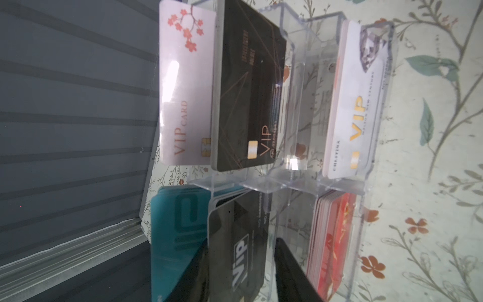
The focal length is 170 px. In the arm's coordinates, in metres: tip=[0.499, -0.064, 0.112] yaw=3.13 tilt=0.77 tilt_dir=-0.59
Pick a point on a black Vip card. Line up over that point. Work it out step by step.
Black Vip card: pixel (253, 41)
Spot straight below the gripper: (299, 200)
Error right in the image ≈ 0.000 m
Error up in the image ≈ 0.109 m
Image right, in the arm's axes = (cos(yaw), sin(yaw)) = (cos(3.13), sin(3.13)) = (-1.000, 0.012)
Image up, in the arm's axes = (-sin(yaw), cos(yaw)) = (-0.012, -1.000)
Move = error right × image right + error up × image up = 0.000 × (-1.000, 0.012) + 0.109 × (-0.012, -1.000) = (-0.001, -0.109) m
Target = tip + move = (0.499, -0.064) + (-0.001, -0.109) = (0.498, -0.173) m
Length of the move = √((-0.001)² + (-0.109)²) = 0.109 m
Lined up before moving (within 0.02 m)? 0.109 ≥ 0.02, so no
